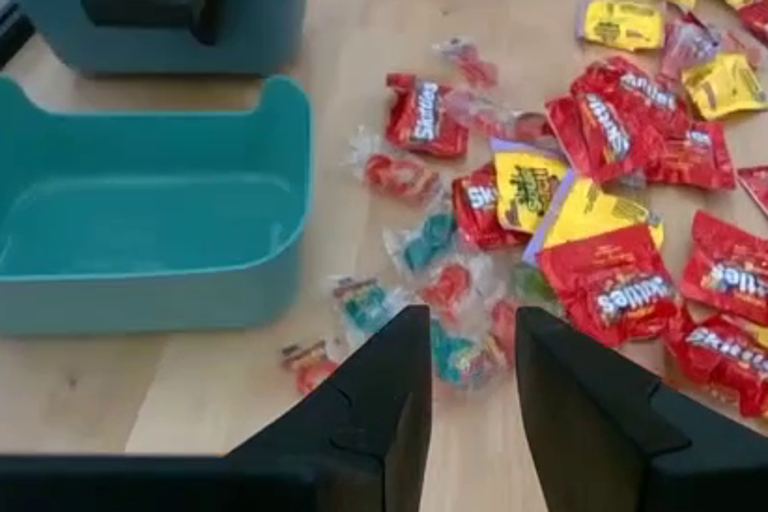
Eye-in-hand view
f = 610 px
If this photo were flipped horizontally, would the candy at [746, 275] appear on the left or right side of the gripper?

Left.

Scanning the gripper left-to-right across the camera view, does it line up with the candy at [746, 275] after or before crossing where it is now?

After.

